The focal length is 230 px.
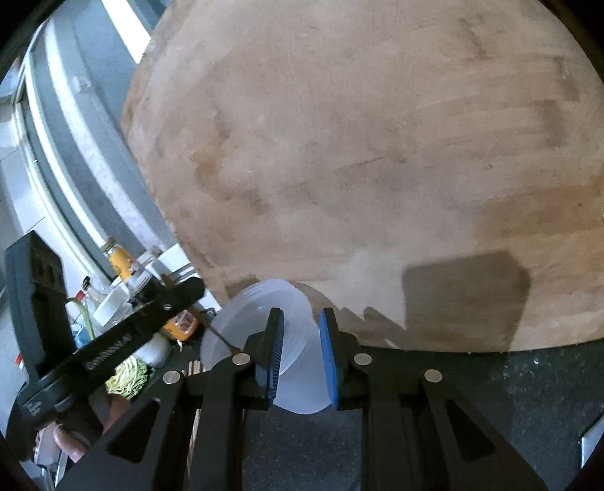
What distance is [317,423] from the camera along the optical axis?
0.546 ft

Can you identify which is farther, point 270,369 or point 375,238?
point 375,238

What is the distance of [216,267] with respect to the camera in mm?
277

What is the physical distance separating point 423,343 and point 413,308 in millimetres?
42

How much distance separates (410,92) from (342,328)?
19.1 centimetres

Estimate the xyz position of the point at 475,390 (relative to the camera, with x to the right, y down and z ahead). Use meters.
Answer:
(0.131, 0.103, 0.115)

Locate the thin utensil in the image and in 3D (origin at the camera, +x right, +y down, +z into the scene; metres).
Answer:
[221,336], at (-0.068, 0.070, 0.180)

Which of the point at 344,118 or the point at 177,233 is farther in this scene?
the point at 177,233

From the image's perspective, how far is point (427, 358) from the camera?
0.530ft

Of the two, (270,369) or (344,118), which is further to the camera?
(344,118)

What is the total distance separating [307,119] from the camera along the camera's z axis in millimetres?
112

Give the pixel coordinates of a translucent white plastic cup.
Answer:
(260, 321)

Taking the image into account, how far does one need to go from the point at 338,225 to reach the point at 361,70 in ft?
0.30

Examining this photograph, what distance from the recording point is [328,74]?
3.56 inches

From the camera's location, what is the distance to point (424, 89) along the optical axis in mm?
72

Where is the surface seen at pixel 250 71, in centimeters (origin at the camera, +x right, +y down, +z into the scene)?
(-3.1, -11.2, 10.8)

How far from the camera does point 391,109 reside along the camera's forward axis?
0.09 meters

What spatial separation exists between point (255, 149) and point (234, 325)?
0.14 meters

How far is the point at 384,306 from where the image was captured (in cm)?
16.1
